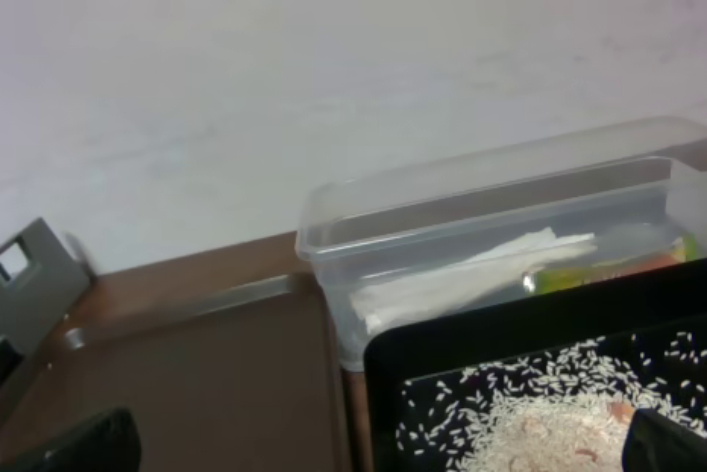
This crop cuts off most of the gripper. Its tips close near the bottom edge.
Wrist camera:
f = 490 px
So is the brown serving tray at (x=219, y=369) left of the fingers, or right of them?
left
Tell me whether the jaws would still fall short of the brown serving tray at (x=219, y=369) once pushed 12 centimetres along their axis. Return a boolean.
True
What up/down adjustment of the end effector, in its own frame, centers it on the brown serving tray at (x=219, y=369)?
17.2 centimetres down
